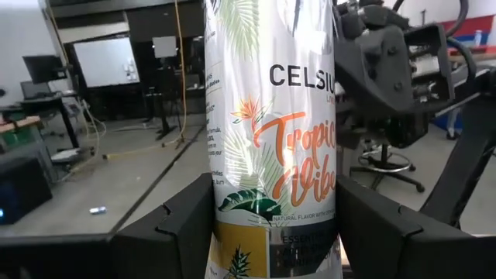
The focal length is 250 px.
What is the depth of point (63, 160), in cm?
317.8
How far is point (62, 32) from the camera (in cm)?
379.9
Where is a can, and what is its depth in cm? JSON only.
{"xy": [269, 51], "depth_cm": 8.3}
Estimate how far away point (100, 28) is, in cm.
380.9
